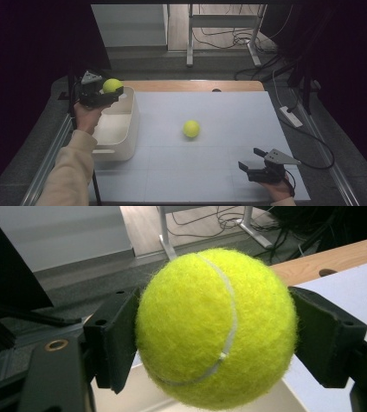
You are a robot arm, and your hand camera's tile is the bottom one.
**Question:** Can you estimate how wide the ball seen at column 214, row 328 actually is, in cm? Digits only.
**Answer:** 6.9

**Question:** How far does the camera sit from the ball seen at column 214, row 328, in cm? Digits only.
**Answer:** 7.7

